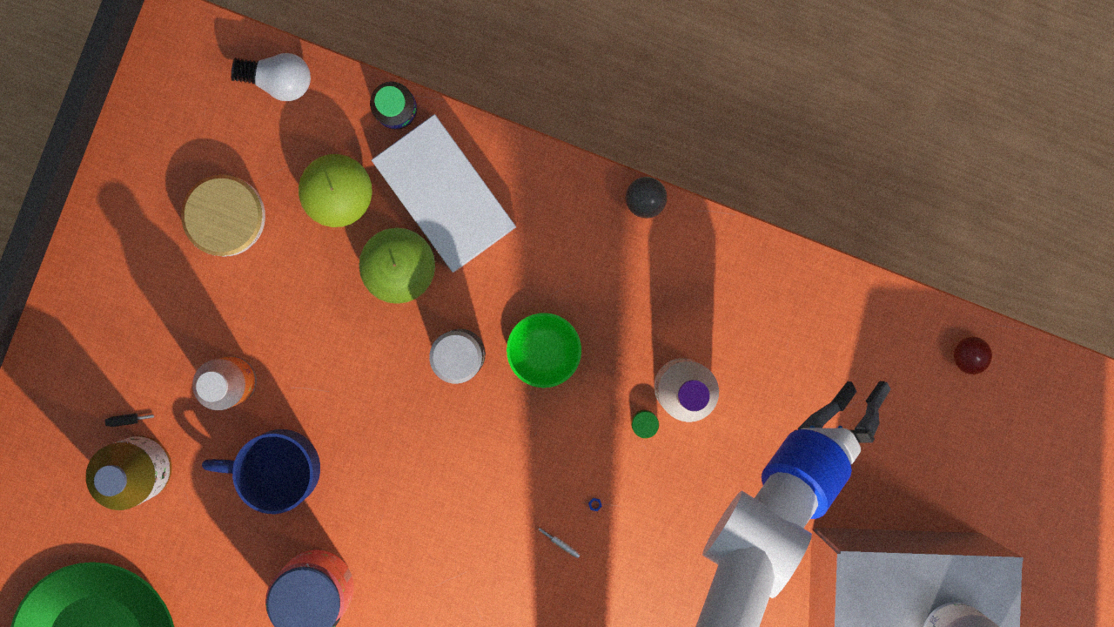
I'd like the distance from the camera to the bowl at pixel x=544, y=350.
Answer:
~8.8 feet
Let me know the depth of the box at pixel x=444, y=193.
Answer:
~8.7 feet
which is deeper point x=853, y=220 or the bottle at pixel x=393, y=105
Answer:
point x=853, y=220
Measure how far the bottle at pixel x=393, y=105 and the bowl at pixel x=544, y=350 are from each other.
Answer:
~1.0 feet
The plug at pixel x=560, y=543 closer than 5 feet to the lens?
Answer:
no
